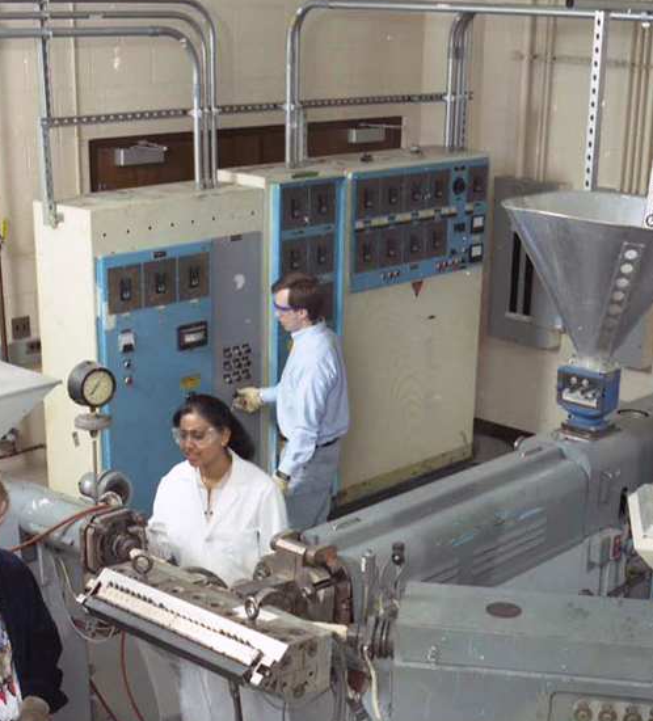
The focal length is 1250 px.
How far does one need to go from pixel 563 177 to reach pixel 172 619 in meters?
4.81

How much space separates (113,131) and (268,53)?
1.03 metres

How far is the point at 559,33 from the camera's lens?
667 cm

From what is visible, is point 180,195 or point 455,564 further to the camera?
point 180,195

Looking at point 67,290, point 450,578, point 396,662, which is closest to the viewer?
point 396,662

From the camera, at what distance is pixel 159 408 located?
5.33m

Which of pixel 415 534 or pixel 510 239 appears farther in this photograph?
pixel 510 239

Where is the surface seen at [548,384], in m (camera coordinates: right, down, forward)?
(1.28, 0.14, 7.13)

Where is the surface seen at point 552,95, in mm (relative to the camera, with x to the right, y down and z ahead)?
(1226, -1433, 6807)

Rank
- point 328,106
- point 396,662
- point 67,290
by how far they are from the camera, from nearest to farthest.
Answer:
1. point 396,662
2. point 67,290
3. point 328,106

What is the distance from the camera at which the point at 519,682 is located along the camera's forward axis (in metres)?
2.75

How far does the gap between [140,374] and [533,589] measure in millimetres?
2129

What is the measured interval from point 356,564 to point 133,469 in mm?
2486

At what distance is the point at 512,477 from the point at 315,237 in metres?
2.42

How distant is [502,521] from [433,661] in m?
0.79

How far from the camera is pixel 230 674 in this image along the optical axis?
2.42 meters

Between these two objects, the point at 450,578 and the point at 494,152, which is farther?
the point at 494,152

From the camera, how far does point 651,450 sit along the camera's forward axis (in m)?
4.04

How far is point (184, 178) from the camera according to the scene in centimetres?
625

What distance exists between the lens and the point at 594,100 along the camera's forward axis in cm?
383

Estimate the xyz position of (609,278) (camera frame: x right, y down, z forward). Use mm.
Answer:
(807, -233, 3557)

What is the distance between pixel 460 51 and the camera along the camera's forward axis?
6147mm

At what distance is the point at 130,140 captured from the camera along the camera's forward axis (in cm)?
585
